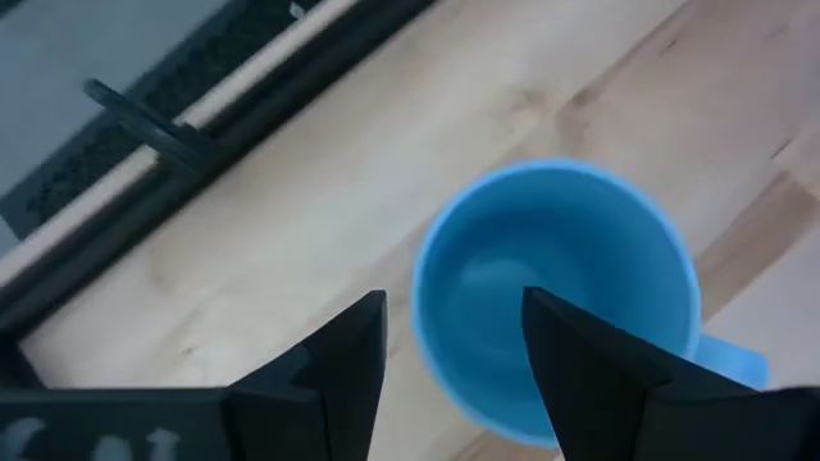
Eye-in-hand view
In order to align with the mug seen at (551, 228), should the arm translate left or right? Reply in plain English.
Relative to my fingers, the mug seen at (551, 228) is on my right.
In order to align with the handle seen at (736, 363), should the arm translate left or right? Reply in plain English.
Relative to my fingers, the handle seen at (736, 363) is on my right.
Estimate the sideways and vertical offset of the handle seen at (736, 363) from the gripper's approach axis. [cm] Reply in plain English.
Aligning the claw with the handle seen at (736, 363) in the tool frame takes 9.2 cm to the right and 2.7 cm down.
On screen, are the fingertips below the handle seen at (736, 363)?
No.
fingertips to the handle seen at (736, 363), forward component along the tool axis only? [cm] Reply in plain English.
The fingertips would come level with the handle seen at (736, 363) after a forward move of 1.2 cm.
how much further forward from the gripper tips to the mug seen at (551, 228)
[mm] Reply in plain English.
Moving straight along its axis, the tool tip reaches the level of the mug seen at (551, 228) after 85 mm.
